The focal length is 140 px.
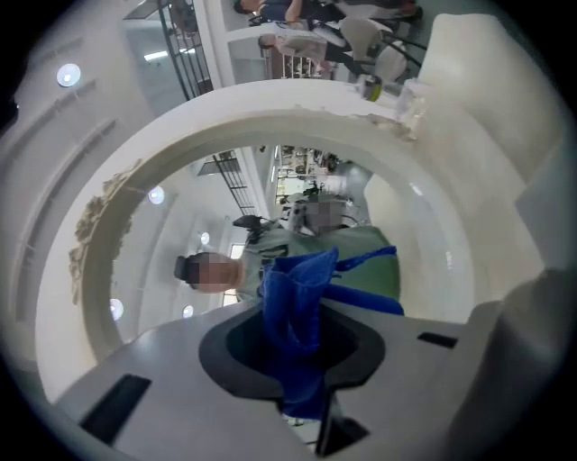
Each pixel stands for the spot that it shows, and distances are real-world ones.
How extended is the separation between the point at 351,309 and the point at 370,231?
1.996ft

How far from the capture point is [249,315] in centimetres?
7.2

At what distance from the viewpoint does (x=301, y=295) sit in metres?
0.082

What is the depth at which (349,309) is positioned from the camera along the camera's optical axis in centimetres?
7.7

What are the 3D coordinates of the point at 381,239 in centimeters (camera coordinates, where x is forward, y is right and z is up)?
(53.4, 41.2, -4.8)

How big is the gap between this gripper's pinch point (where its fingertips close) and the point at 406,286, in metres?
0.485

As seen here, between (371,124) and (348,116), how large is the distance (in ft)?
0.182

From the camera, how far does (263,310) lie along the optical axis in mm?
80

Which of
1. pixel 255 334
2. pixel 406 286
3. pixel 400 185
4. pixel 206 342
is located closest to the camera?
pixel 206 342

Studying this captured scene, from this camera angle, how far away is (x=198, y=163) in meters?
3.710

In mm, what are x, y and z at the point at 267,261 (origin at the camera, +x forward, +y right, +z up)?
(531, -84, -129)

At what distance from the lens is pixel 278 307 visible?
79 millimetres

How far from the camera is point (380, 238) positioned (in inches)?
21.36

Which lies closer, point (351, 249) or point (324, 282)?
point (324, 282)

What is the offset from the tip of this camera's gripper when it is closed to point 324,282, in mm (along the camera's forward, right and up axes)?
(-19, 17, 16)

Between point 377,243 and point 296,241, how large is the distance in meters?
0.345

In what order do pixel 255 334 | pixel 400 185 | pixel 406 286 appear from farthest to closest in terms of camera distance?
pixel 406 286 → pixel 400 185 → pixel 255 334

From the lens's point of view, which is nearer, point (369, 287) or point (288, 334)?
point (288, 334)

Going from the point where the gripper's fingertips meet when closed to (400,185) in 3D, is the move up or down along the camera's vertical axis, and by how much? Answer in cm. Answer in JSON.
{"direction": "up", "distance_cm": 12.9}

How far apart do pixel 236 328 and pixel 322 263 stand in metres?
0.072

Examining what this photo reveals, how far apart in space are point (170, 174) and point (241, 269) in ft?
1.495

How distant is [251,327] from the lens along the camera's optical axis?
0.071 metres

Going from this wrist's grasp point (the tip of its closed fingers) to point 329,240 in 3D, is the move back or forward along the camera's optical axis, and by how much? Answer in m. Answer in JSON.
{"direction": "forward", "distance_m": 0.417}

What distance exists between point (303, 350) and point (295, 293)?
0.038 metres

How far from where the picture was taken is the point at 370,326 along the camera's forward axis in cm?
5.7

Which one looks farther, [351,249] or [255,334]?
[351,249]

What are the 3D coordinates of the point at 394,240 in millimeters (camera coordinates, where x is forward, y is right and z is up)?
(452, 412, -45)
